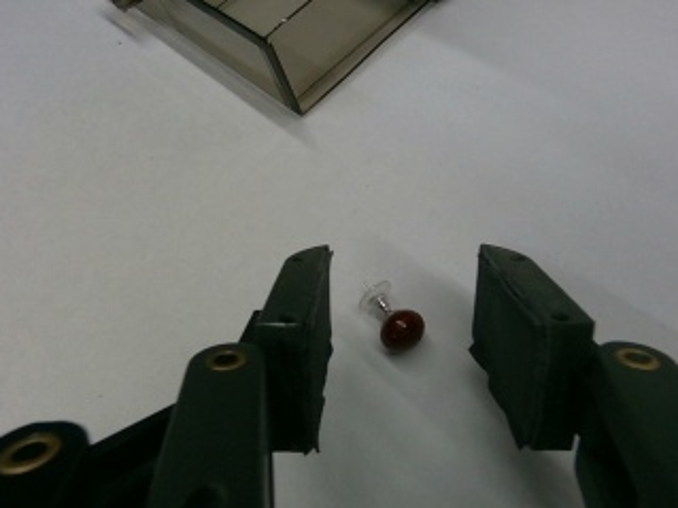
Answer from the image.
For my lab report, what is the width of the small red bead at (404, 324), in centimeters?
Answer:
~1.0 centimeters
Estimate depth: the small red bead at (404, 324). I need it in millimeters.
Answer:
~110 millimeters
